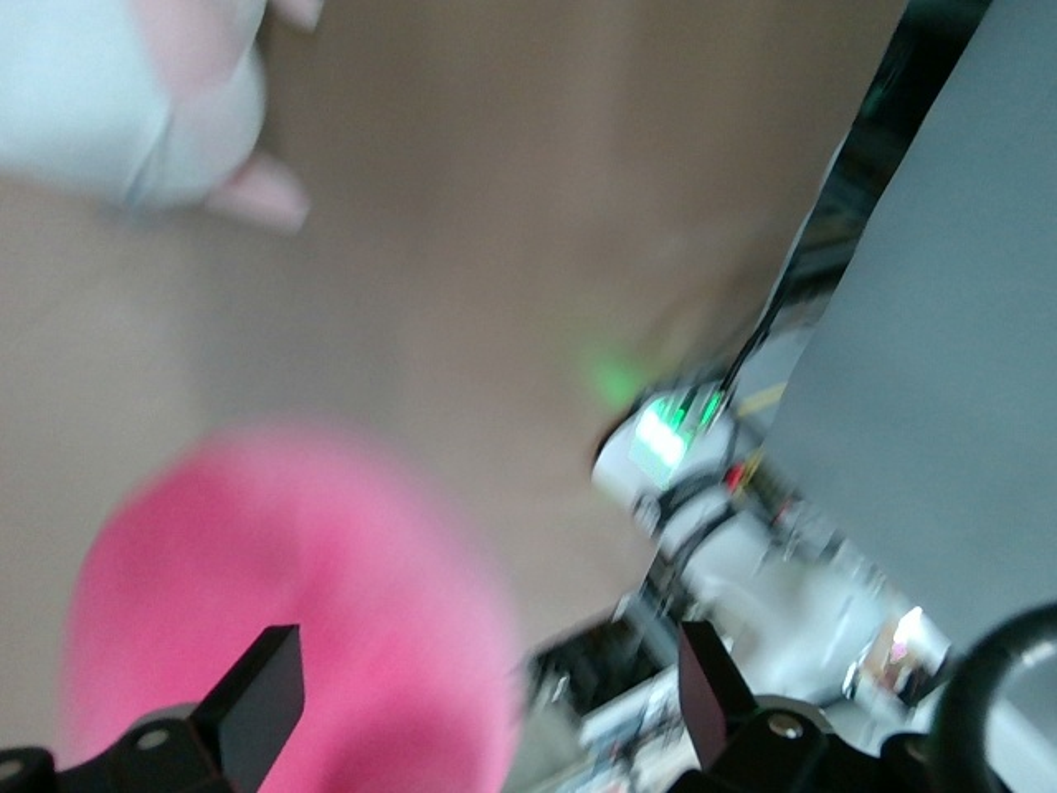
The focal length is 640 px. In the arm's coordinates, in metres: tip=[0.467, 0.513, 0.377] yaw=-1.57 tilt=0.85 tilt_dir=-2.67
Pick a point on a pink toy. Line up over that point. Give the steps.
Pink toy: at (288, 524)
Where the gripper would land: (280, 209)
Offset right in the picture ≈ -0.045 m
Offset up in the picture ≈ -0.067 m
Picture right, in the arm's axes = (cos(yaw), sin(yaw)) = (cos(-1.57), sin(-1.57)) = (0.001, -1.000)
Picture up, in the arm's axes = (-sin(yaw), cos(yaw)) = (1.000, 0.001)
Move = offset right × picture right + offset up × picture up = -0.045 × (0.001, -1.000) + (-0.067) × (1.000, 0.001) = (-0.067, 0.045) m
Target = tip + move = (0.467, 0.513) + (-0.067, 0.045) = (0.400, 0.558) m
Distance to move = √((-0.067)² + 0.045²) = 0.081 m
Already lined up (within 0.02 m)? 0.081 ≥ 0.02, so no
